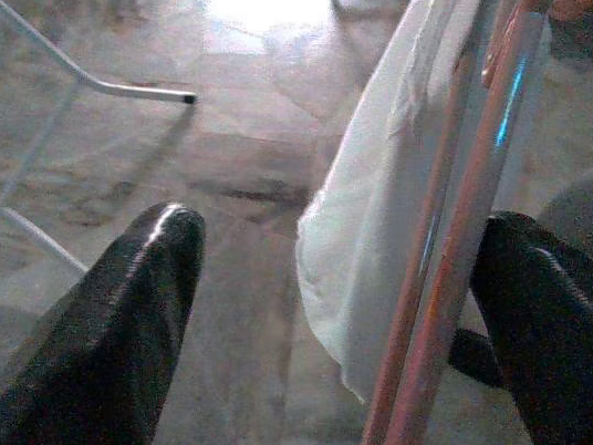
Camera-to-surface at x=217, y=373 range? [cm] 73.8 cm.
What's the camera's distance to the surface at x=325, y=86? [cm] 103.7 cm.
Depth ordering question: the surface at x=211, y=189 in front of the surface at x=257, y=421 relative to the camera? No.
What's the depth of the surface at x=217, y=413 in this frame? [cm] 70.8 cm.
Can you tell me which is farther away, the surface at x=208, y=180 or the surface at x=314, y=30? The surface at x=314, y=30.
